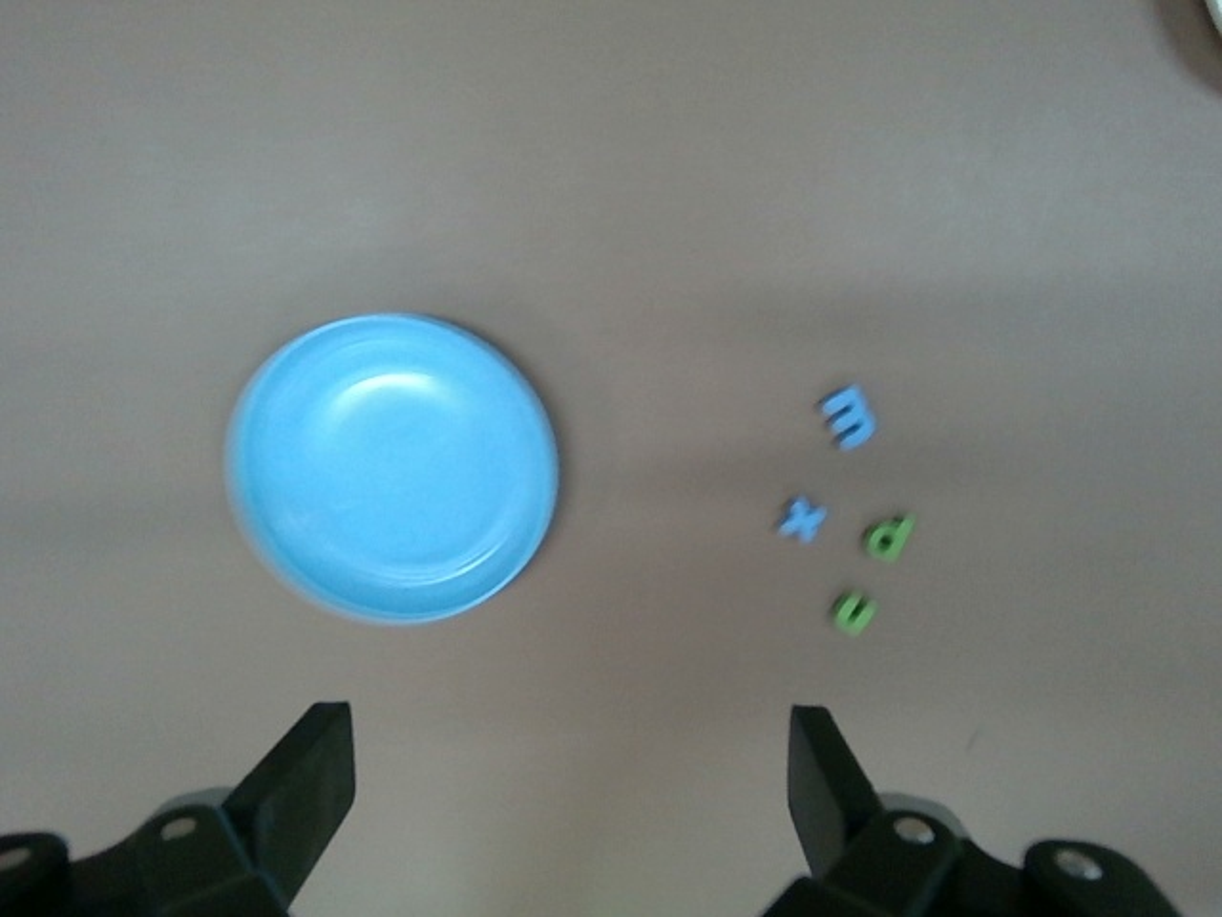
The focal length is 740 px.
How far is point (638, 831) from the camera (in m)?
0.570
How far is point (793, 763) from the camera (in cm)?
14.6
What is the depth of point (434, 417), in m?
0.475
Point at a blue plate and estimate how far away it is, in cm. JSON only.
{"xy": [394, 469], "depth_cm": 48.3}
